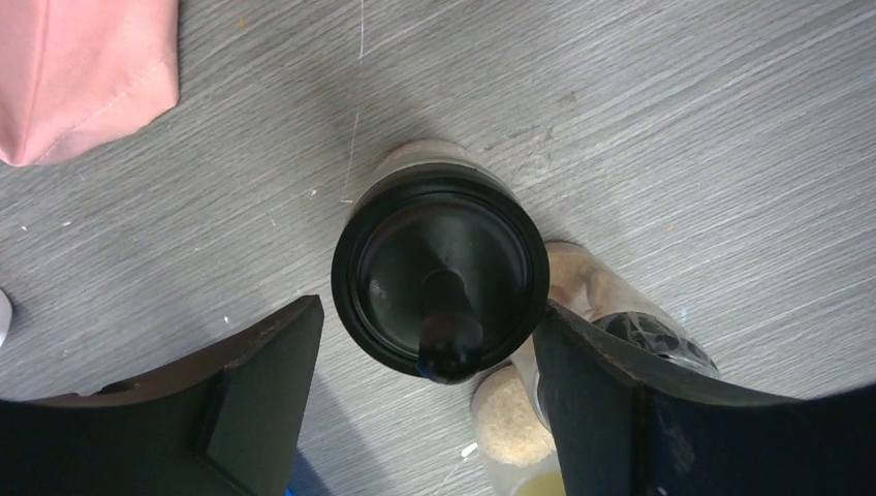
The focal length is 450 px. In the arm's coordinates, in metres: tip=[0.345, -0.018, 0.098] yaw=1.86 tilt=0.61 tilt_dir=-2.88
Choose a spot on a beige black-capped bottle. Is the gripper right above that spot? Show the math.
Beige black-capped bottle: at (439, 279)
Going straight down, the gripper lands at: (423, 307)
Offset right in the image: about 0.004 m
Offset up in the image: about 0.018 m
Image right, in the arm's axes = (cos(yaw), sin(yaw)) = (cos(1.86), sin(1.86)) = (-0.285, 0.958)
Image up, in the arm's axes = (-sin(yaw), cos(yaw)) = (-0.958, -0.285)
Move = offset right * image right + offset up * image up = 0.004 * (-0.285, 0.958) + 0.018 * (-0.958, -0.285) = (-0.018, -0.001) m
Goal = tip + move = (0.345, -0.018) + (-0.018, -0.001) = (0.327, -0.019) m
Length of the move = sqrt((-0.018)^2 + (-0.001)^2) = 0.018 m
Lined up (within 0.02 m)? 0.018 < 0.02, so yes
